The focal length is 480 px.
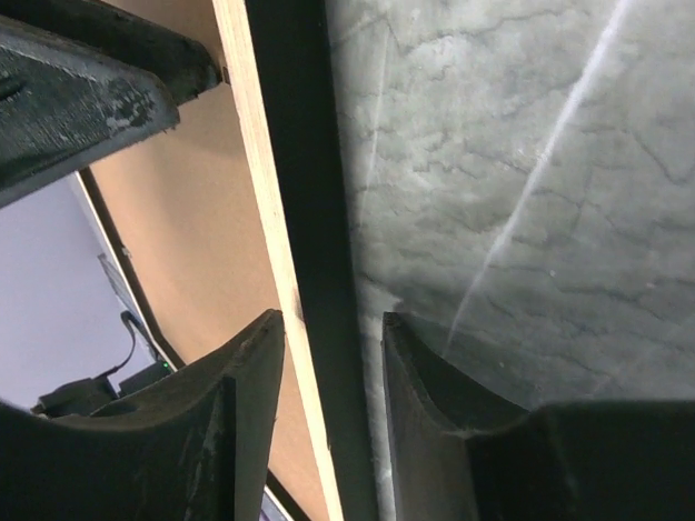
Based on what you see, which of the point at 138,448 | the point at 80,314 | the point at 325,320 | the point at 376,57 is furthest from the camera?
the point at 80,314

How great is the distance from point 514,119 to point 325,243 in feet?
0.23

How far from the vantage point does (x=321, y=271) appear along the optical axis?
145 millimetres

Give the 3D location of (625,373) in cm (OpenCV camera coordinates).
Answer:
(5.4, 2.2, 9.3)

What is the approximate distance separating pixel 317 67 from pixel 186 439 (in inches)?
3.60

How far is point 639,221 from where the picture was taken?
0.08 m

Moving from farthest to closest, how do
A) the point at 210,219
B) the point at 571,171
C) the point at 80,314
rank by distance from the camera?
the point at 80,314
the point at 210,219
the point at 571,171

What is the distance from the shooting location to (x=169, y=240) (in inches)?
12.38

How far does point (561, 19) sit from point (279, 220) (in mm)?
82

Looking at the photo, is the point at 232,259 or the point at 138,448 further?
the point at 232,259

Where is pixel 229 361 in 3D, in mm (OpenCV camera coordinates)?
(-24, 21, 99)

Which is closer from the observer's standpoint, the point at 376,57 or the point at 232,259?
the point at 376,57

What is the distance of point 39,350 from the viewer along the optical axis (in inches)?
28.18

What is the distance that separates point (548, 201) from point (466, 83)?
0.03 m

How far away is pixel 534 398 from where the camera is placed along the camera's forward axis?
0.12m

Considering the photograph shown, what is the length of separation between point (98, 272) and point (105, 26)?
68.8 centimetres

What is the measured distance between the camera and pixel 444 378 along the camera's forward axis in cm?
9.0

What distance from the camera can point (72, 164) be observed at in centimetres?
12.8

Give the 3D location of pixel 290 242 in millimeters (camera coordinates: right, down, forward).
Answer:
(-16, -5, 133)

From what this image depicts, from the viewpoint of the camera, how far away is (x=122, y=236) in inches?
17.14

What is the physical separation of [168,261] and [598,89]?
0.32 m

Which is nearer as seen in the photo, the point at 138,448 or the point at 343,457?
the point at 138,448

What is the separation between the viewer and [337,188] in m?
0.14
